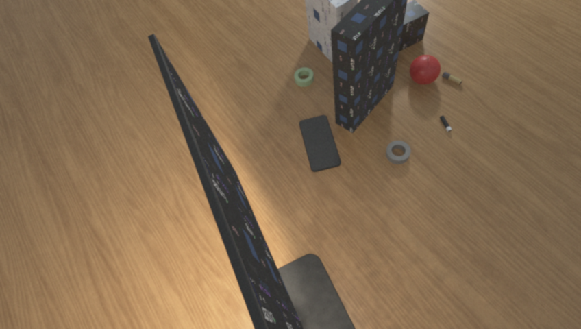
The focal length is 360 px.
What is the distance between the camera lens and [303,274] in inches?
29.47

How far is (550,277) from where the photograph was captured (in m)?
0.69

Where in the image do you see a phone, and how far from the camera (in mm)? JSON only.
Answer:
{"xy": [319, 143], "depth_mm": 896}

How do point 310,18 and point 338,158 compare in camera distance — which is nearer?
point 338,158

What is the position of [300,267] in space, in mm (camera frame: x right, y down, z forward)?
(21, 217, 756)

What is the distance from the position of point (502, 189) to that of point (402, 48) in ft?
1.52

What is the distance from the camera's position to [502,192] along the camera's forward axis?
78.2cm

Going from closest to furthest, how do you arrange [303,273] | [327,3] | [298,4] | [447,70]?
[303,273], [327,3], [447,70], [298,4]

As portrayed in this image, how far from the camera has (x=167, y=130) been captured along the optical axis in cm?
99.3

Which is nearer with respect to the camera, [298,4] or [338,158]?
[338,158]

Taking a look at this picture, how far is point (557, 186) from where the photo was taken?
77.3 cm

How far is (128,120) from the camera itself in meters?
1.03

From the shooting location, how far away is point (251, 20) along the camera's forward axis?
1161mm

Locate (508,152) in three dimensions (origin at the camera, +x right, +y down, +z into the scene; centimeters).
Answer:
(50.0, -2.7, 82.4)

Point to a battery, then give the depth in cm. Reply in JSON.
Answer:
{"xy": [451, 78], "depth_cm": 92.9}

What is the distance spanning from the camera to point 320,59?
1038 mm

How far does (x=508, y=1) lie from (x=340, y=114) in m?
0.64

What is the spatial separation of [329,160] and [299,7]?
1.895 ft

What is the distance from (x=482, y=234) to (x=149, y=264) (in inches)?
28.66
